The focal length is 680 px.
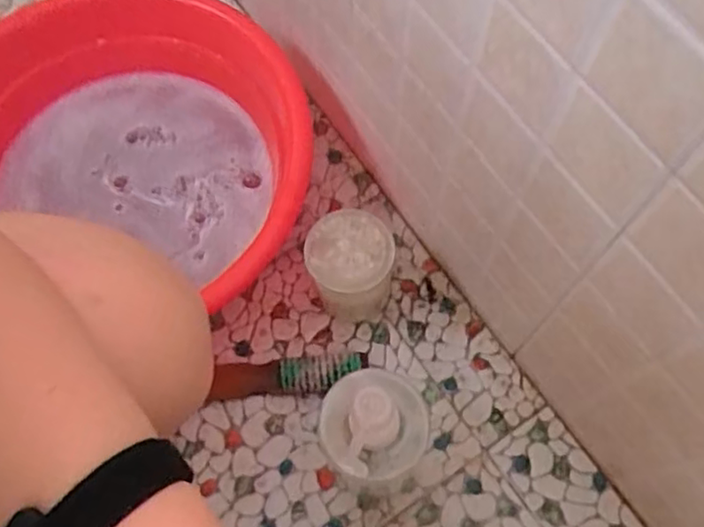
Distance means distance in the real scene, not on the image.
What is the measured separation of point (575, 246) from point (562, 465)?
301 millimetres

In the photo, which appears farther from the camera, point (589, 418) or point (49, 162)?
point (49, 162)

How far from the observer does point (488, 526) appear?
2.201 ft

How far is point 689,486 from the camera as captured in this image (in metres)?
0.532

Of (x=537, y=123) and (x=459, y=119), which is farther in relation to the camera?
(x=459, y=119)

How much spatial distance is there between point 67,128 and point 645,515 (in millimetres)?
757

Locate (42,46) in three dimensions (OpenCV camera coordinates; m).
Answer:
(-0.374, -0.262, 0.827)

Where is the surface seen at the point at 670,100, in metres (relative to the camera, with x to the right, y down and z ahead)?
(0.154, -0.079, 0.331)

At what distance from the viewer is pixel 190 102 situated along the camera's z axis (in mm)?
825

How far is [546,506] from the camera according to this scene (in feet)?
2.209

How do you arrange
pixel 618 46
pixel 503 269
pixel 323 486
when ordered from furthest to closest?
pixel 323 486 > pixel 503 269 > pixel 618 46

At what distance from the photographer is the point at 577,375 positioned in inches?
24.22

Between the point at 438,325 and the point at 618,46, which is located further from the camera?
the point at 438,325

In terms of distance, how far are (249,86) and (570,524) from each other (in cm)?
57.8

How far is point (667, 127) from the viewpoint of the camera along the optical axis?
342 millimetres

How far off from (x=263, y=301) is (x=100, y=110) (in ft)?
1.011

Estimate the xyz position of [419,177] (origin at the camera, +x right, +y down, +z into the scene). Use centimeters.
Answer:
(6.8, -8.7, 68.7)

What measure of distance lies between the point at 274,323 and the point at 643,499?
0.410 m

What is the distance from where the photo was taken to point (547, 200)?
1.588 feet

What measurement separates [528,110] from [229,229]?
0.434 m

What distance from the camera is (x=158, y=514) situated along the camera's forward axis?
241mm

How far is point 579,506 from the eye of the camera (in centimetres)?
67.0

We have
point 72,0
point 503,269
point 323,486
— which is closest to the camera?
point 503,269
